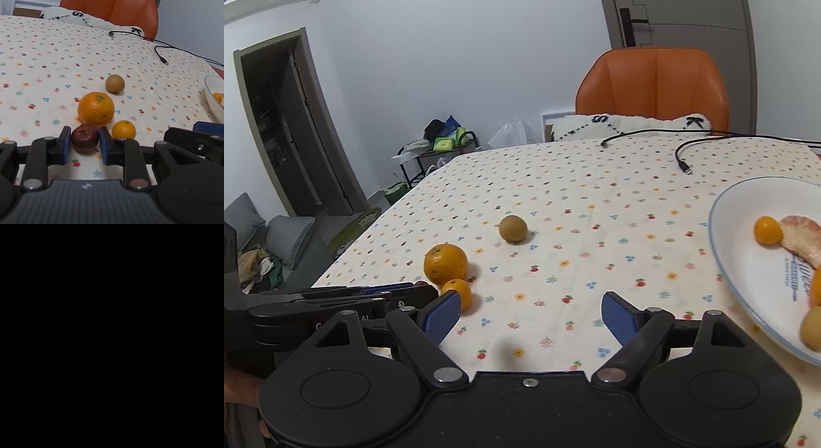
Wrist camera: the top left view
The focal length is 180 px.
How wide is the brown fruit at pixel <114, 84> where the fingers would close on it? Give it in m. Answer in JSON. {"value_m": 0.028}
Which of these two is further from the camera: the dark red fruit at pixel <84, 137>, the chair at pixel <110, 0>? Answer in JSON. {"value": "chair"}
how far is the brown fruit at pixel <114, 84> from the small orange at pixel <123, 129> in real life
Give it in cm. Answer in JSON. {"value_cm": 8.5}
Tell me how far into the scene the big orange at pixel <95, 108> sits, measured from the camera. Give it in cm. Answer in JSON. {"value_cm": 17.7}
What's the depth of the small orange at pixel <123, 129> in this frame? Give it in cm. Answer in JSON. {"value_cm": 17.5}
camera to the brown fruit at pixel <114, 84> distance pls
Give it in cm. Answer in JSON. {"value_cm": 24.6}
